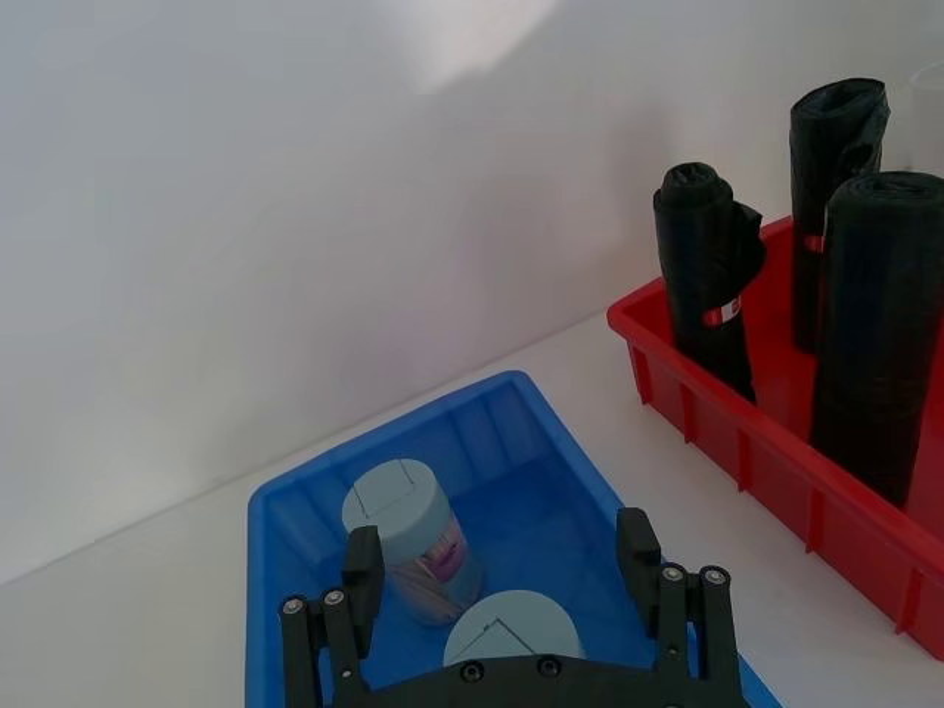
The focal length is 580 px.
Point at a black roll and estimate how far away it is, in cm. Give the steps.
Pixel: (713, 251)
Opposite edges: (667, 288), (750, 279)
Span in the image = sqrt((750 - 667)^2 + (288 - 279)^2) = 83 px
Actual span: about 4.0 cm
Distance = focal length * actual span / span in the image = 580 * 4.0 / 83 = 28.0 cm
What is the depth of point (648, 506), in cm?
32.6
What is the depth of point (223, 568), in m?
0.380
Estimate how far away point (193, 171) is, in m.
0.347
